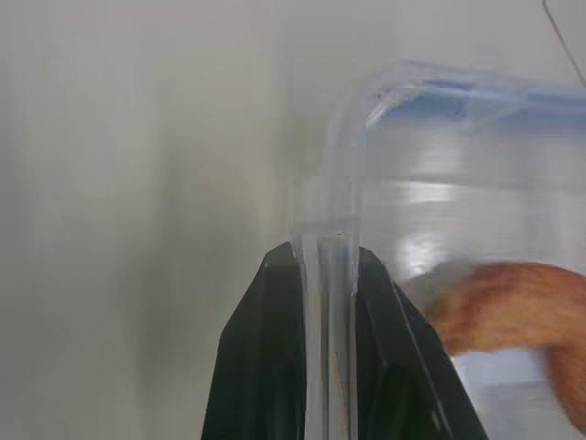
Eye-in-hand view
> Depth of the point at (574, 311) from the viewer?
12.7 cm.
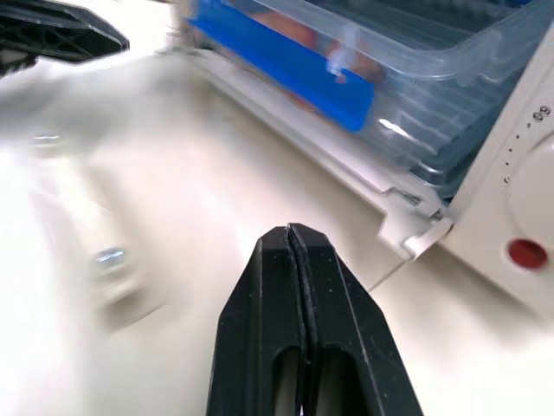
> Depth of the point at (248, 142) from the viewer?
25.4 cm.
